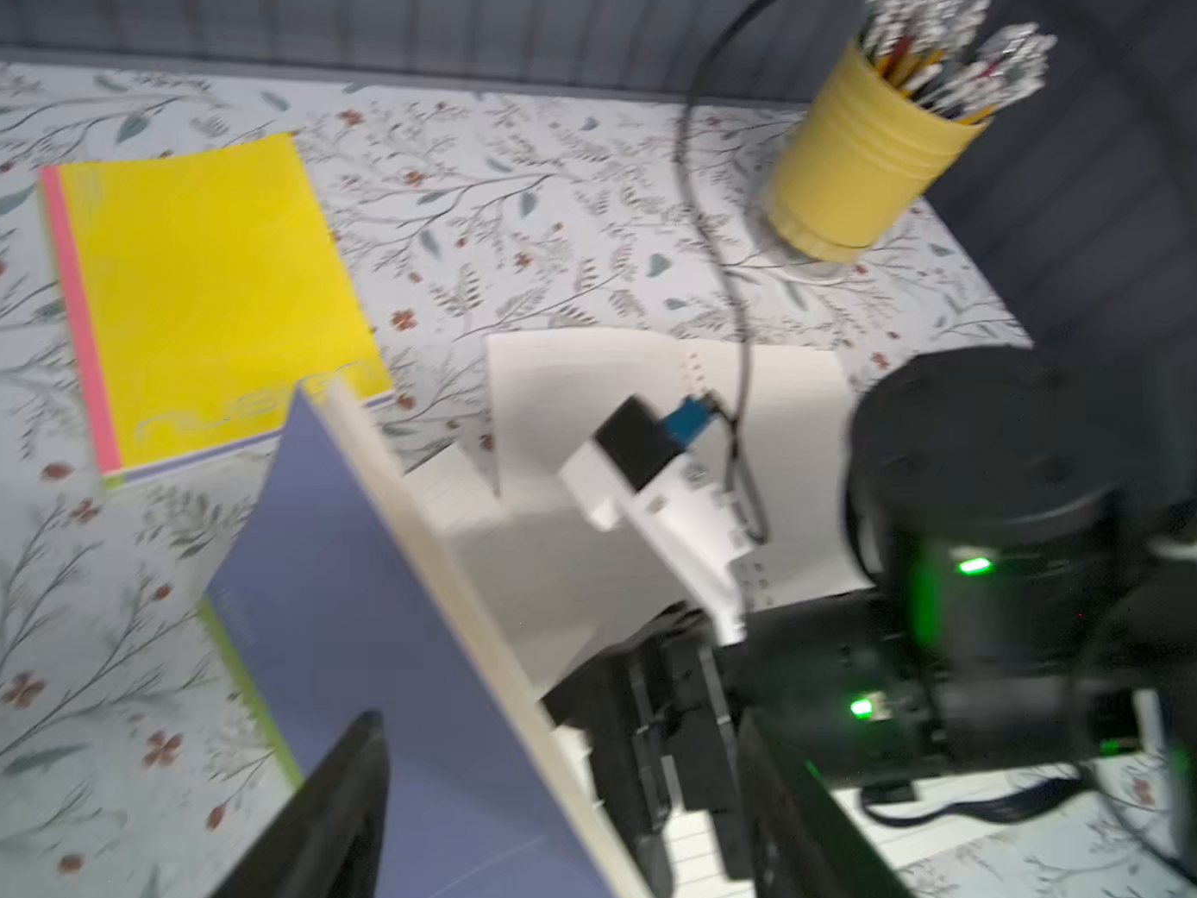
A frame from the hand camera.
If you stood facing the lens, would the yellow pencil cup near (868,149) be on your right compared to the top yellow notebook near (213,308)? no
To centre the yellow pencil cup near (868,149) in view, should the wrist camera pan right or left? right
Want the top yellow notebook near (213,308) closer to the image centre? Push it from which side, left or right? left
